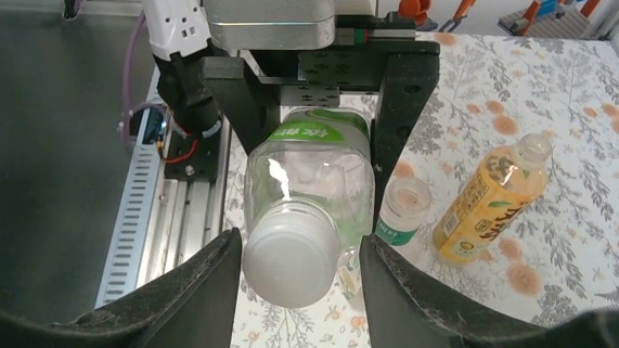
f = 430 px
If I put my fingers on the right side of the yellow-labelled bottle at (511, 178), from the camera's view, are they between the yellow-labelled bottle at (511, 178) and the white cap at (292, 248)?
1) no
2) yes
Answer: 1)
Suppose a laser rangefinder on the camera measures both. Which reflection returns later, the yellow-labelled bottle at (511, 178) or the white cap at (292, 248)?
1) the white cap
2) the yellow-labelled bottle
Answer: 2)
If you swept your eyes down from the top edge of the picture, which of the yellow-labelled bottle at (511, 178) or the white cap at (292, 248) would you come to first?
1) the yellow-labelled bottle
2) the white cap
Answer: 1)
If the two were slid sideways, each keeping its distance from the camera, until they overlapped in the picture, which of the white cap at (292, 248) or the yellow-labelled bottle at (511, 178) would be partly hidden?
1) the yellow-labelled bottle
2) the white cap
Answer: 1)
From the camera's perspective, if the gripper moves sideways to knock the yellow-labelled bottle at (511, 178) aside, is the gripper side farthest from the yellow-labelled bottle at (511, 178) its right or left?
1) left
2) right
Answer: 1)
